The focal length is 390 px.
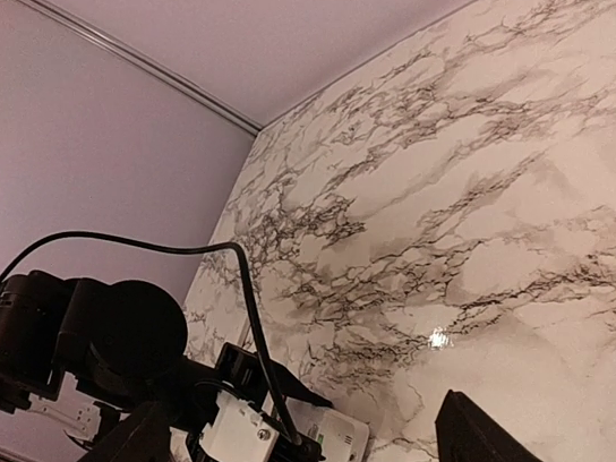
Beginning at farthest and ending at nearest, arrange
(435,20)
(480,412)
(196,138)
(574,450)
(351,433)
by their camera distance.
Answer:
(196,138) → (435,20) → (351,433) → (574,450) → (480,412)

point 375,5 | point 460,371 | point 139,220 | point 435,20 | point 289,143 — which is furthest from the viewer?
point 139,220

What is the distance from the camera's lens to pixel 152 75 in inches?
35.27

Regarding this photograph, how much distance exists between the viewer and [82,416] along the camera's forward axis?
51.8 cm

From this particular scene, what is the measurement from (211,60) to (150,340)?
2.561 ft

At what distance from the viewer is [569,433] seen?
16.0 centimetres

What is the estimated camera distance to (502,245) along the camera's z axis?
0.259 metres

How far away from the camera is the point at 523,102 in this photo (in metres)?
0.292

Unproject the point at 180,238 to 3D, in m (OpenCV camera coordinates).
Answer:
(-0.305, 0.018, 0.902)

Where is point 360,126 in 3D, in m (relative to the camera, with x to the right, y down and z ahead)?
(0.073, -0.144, 0.524)

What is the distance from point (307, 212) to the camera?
0.535 meters

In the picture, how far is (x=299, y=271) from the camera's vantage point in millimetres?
481

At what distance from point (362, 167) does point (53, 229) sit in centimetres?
69.6

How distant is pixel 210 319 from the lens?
2.148 ft

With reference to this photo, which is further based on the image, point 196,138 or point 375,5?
point 196,138

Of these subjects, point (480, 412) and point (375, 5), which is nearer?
point (480, 412)

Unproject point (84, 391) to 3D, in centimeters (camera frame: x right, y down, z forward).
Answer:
(-15.6, 11.3, 22.7)

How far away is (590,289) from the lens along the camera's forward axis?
189mm

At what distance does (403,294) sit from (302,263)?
7.26 inches

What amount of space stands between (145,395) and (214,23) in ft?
2.320

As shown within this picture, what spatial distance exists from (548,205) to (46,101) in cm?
98.1

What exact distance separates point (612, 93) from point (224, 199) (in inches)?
34.34

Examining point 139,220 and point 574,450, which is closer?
point 574,450
